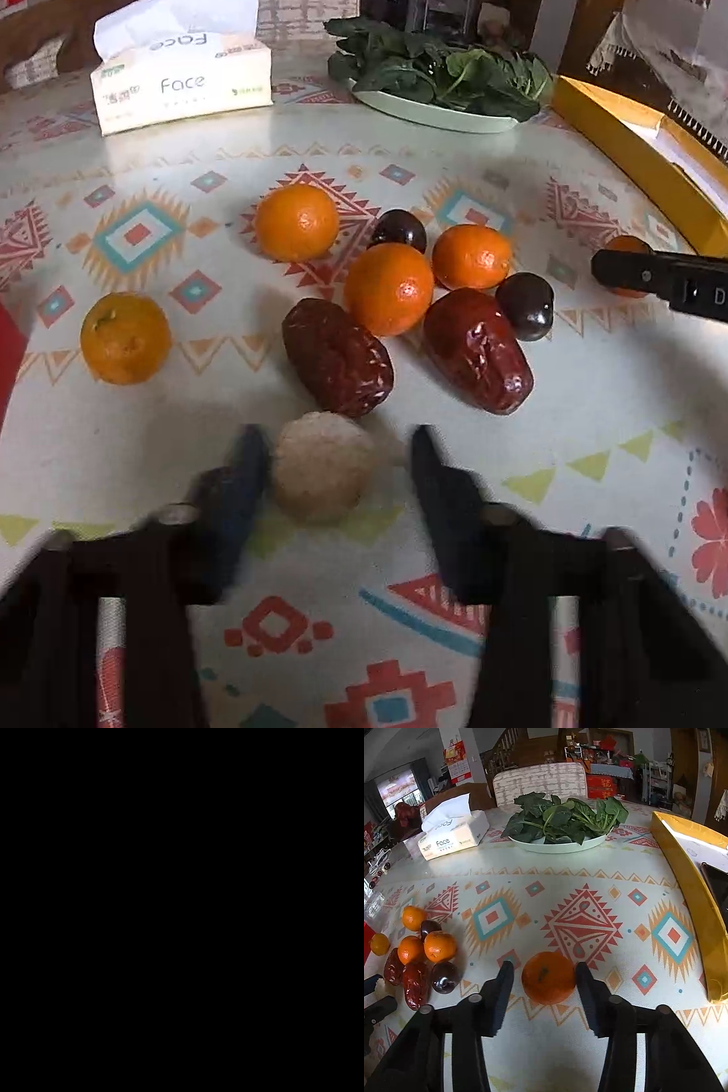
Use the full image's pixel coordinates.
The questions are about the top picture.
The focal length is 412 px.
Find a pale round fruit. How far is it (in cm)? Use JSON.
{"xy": [322, 467], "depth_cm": 10.8}
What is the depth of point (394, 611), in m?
0.098
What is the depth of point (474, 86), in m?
0.264
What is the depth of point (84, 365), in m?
0.140
